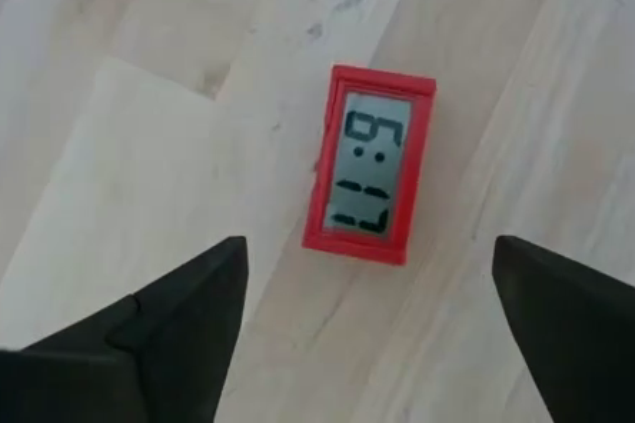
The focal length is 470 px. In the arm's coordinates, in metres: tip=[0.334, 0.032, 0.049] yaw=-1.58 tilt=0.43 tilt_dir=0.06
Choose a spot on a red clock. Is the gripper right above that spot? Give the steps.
Red clock: at (371, 183)
Spot straight below the gripper: (362, 240)
Offset right in the image ≈ 0.003 m
Offset up in the image ≈ 0.018 m
Image right, in the arm's axes = (cos(yaw), sin(yaw)) = (cos(-1.58), sin(-1.58)) = (-0.009, -1.000)
Image up, in the arm's axes = (-sin(yaw), cos(yaw)) = (1.000, -0.009)
Move = offset right × image right + offset up × image up = 0.003 × (-0.009, -1.000) + 0.018 × (1.000, -0.009) = (0.018, -0.003) m
Target = tip + move = (0.334, 0.032) + (0.018, -0.003) = (0.352, 0.029) m
Length of the move = √(0.018² + (-0.003)²) = 0.018 m
Lined up (within 0.02 m)? 0.018 < 0.02, so yes
